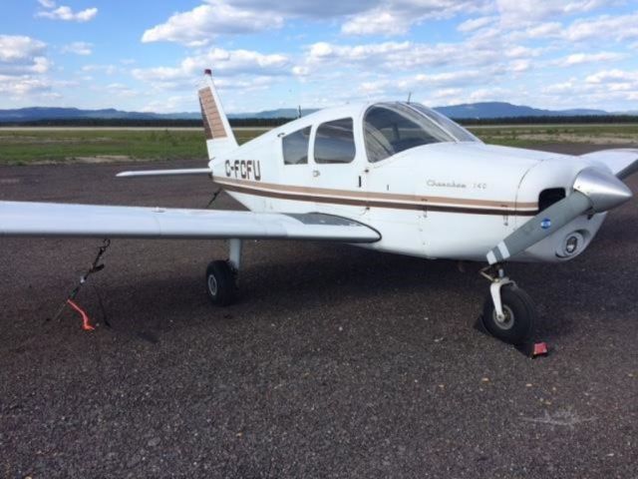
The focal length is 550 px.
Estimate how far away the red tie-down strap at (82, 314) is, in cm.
564.5
